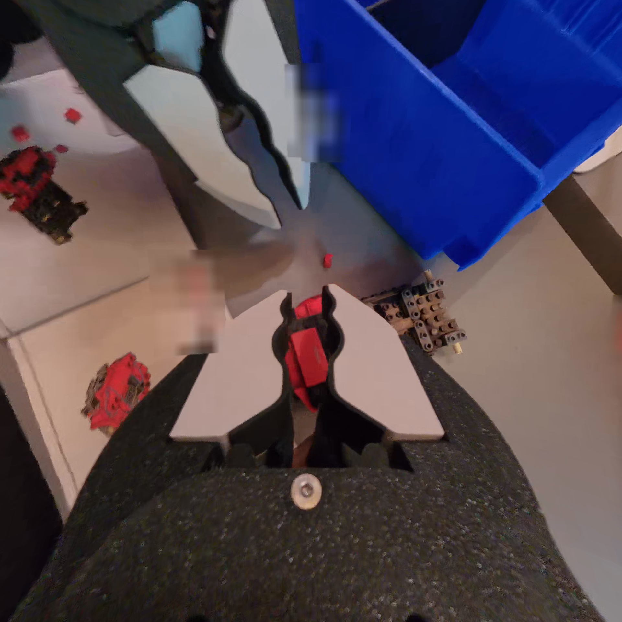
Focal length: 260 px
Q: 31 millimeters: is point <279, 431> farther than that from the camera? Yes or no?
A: yes
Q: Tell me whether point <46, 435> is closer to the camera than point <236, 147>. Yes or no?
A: yes
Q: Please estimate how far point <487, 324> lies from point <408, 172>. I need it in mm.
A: 134
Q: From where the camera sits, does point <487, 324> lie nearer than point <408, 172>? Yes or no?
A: no
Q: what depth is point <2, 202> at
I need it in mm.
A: 175
